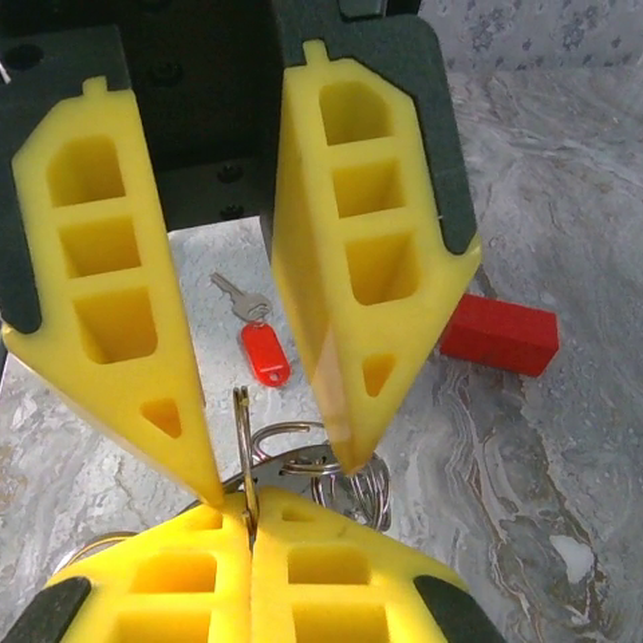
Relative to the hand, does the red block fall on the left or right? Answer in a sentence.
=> The side of the gripper that the red block is on is the right.
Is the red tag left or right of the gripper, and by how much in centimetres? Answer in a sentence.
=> The side offset from the fingertips to the red tag works out to 1.1 centimetres to the right.
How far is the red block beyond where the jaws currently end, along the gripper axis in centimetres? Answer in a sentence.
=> Depth-wise, along the approach, the red block lies in front of the fingers by 20.1 centimetres.
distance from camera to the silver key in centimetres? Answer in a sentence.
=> The estimated depth of the silver key from the camera is 35.3 centimetres.
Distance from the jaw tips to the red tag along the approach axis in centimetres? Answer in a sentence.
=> Projected onto the approach axis, the distance from the fingertips to the red tag comes to 21.7 centimetres.
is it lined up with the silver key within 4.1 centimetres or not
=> no
